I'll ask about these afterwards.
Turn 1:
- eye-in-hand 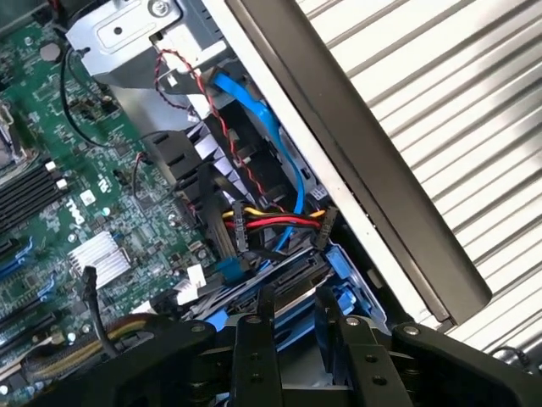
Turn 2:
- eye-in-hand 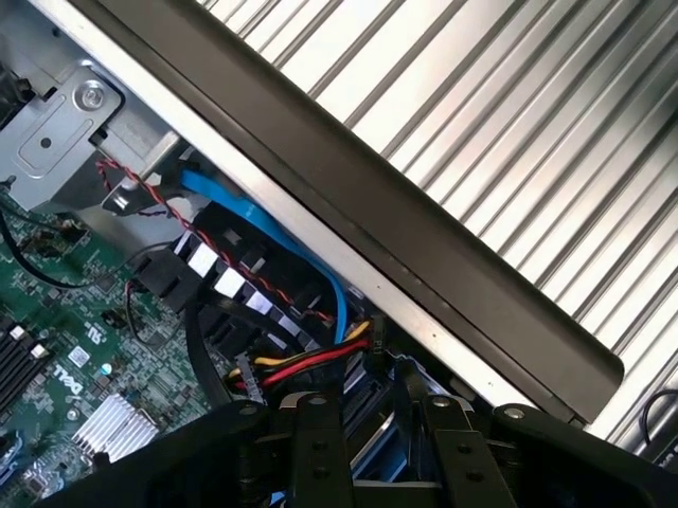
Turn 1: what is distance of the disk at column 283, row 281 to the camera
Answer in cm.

~19.6 cm

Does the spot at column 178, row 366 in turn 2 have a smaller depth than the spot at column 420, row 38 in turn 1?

Yes

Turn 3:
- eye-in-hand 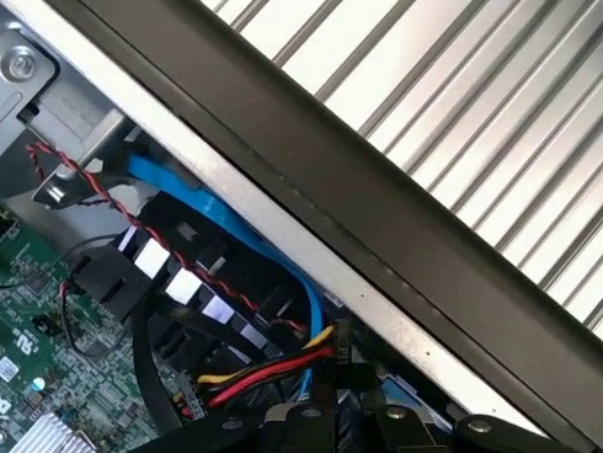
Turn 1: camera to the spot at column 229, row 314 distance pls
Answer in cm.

~19.4 cm

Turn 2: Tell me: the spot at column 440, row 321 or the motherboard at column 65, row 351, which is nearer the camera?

The spot at column 440, row 321

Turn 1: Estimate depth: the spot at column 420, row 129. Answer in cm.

~36.4 cm

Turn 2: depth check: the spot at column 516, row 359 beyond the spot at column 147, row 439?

No

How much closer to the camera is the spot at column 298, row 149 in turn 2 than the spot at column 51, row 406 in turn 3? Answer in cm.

13.8 cm

